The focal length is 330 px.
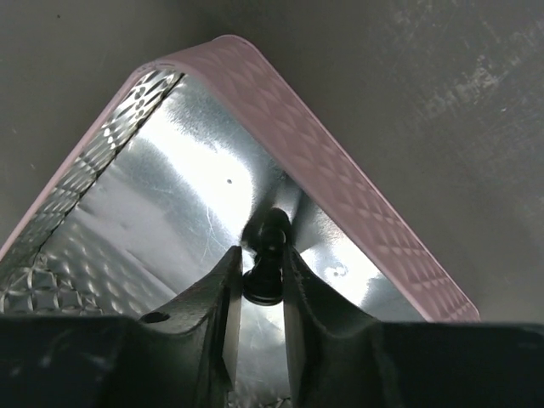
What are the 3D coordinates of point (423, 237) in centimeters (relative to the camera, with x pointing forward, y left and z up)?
(13.8, -6.3, -1.3)

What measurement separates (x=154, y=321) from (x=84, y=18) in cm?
11.4

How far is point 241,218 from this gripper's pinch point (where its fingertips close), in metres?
0.02

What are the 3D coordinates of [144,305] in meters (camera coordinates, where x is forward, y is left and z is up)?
(0.195, 0.075, -0.058)

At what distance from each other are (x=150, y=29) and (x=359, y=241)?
10.2 cm

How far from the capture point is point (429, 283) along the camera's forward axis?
0.365 ft

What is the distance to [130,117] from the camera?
0.11 m

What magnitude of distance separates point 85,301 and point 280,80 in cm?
17.7

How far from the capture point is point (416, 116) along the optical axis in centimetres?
11.5

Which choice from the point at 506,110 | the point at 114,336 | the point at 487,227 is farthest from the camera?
the point at 487,227

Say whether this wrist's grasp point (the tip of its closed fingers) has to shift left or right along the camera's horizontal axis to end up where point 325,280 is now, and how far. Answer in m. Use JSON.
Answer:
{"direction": "right", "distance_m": 0.029}

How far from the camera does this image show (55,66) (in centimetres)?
13.0

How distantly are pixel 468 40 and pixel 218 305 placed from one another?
0.352 feet

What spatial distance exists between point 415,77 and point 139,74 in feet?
0.28

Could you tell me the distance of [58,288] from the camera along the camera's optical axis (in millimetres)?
190

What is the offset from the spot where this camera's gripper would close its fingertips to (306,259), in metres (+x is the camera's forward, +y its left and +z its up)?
(0.005, -0.020, -0.004)

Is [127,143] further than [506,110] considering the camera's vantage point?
Yes

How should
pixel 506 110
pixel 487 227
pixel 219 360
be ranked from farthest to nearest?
pixel 487 227
pixel 506 110
pixel 219 360

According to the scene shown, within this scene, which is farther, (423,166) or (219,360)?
(423,166)

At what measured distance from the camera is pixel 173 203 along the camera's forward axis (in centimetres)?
15.3

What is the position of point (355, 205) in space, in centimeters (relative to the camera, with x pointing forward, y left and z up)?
(9.8, -2.5, 0.0)

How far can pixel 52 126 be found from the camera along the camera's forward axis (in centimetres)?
14.5

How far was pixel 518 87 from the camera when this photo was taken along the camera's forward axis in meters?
0.10

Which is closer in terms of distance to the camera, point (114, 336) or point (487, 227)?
point (114, 336)

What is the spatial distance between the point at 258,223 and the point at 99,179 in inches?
3.03

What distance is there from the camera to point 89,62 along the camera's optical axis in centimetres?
12.7

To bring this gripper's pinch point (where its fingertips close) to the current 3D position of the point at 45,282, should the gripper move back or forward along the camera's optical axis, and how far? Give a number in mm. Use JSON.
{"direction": "forward", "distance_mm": 37}
